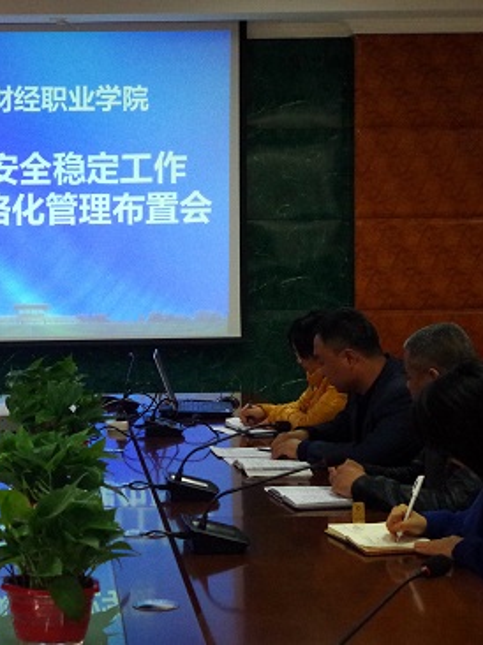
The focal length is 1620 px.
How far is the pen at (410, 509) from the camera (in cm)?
366.9
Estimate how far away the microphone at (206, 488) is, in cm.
437.4
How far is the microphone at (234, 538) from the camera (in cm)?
369.5
